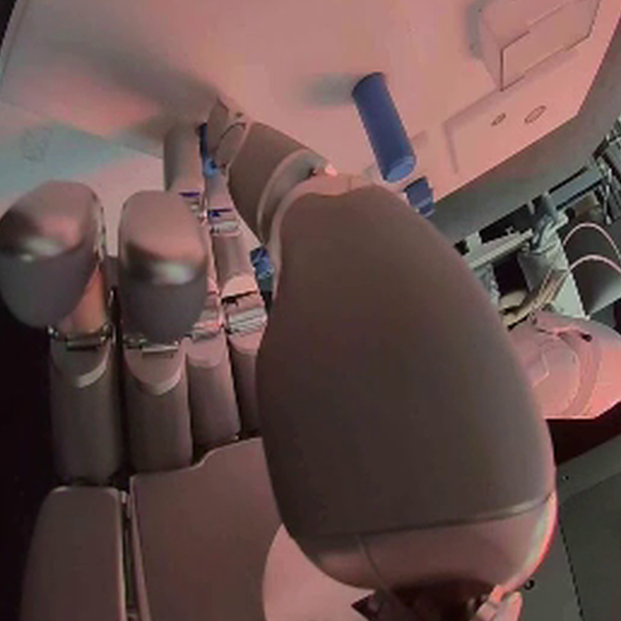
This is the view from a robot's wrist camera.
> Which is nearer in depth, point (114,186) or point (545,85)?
point (114,186)
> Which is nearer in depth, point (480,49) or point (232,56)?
point (232,56)
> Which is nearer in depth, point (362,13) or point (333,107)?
point (362,13)
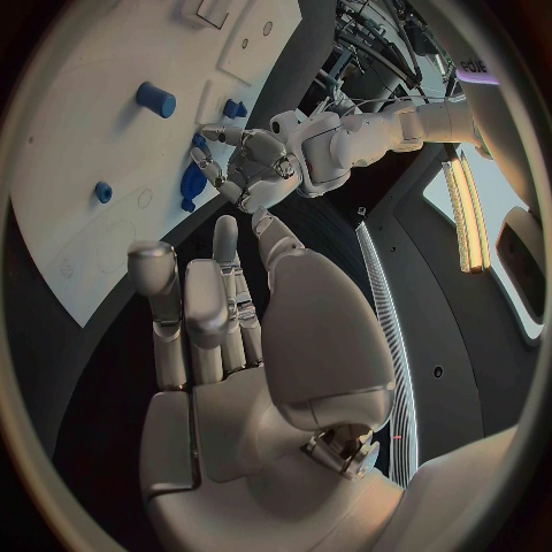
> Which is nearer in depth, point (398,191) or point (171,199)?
point (171,199)
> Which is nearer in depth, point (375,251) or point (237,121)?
point (237,121)
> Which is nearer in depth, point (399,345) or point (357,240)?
point (399,345)
